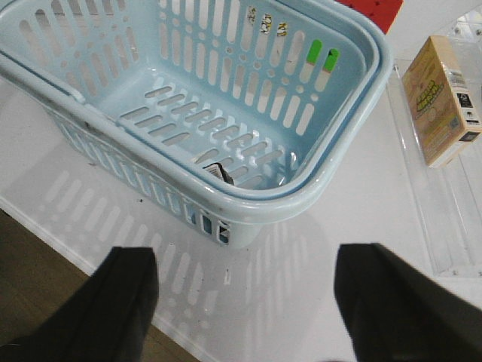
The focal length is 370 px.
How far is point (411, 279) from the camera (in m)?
0.088
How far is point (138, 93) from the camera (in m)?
0.494
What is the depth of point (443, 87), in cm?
45.4
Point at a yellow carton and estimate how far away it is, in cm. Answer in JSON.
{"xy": [446, 118], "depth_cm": 44.6}
